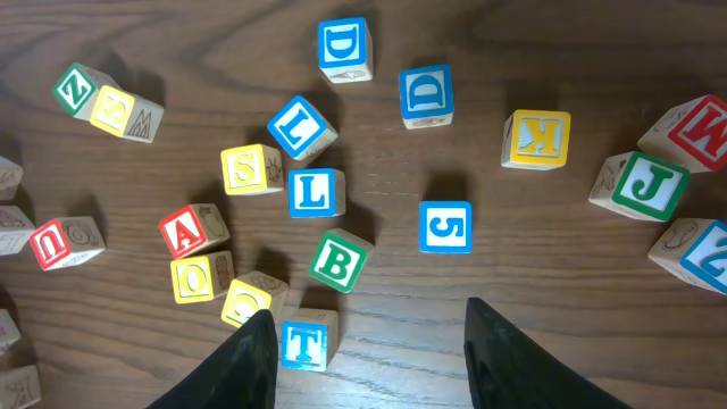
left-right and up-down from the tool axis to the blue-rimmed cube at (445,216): right by 49 mm and down by 26 mm
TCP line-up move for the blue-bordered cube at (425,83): right by 38 mm and up by 45 mm
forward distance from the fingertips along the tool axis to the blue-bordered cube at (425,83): 156 mm
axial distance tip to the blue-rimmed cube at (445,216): 121 mm
